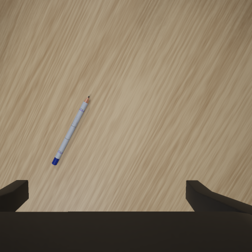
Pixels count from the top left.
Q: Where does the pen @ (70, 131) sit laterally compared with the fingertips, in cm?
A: left 7.7 cm
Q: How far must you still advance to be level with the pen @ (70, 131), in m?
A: around 0.207 m
